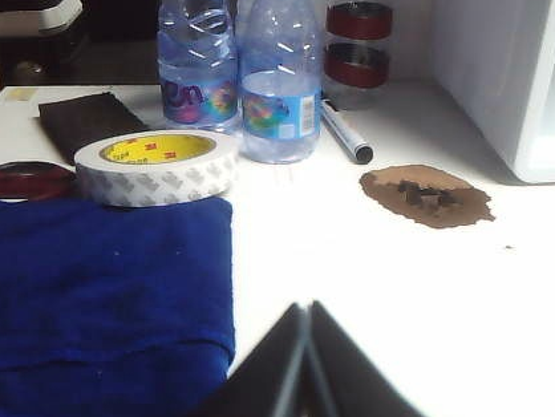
1. How far from the camera would you say point (538, 167) is? (in cm) Number only.
45.0
2. What's the camera depth reading for point (450, 339)? (in cm) Number only.
32.7
3. From where this photo was taken, how far away is the blue cloth near (40, 315)? (in cm) Number only. (Use not visible if it's out of view.)
31.6
